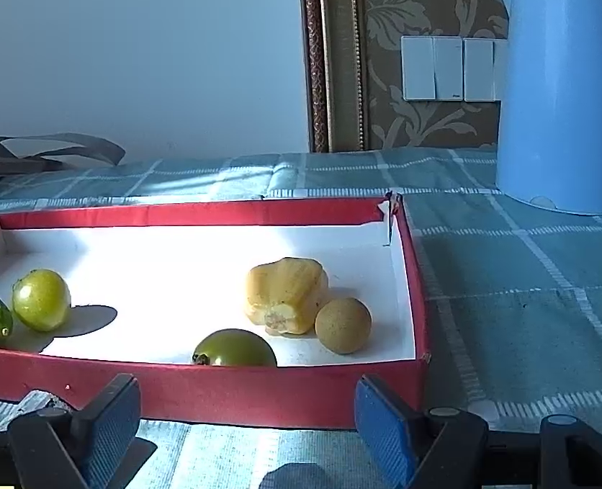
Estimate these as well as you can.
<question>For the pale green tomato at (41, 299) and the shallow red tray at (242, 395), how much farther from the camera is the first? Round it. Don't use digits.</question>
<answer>seven centimetres</answer>
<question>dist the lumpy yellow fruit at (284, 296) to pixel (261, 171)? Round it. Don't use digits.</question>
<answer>thirty-five centimetres</answer>
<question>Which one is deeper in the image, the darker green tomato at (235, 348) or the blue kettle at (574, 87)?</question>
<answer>the blue kettle</answer>
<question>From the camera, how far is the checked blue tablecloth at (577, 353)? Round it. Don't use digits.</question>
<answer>twenty-five centimetres</answer>
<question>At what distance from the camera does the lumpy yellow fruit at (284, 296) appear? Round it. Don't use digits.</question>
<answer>twenty-seven centimetres</answer>
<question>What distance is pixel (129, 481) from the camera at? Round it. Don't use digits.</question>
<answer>nineteen centimetres</answer>
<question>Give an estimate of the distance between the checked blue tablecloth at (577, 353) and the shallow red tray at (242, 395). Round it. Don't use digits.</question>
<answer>seventeen centimetres</answer>
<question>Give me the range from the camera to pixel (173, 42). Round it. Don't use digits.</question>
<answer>seventy-four centimetres</answer>
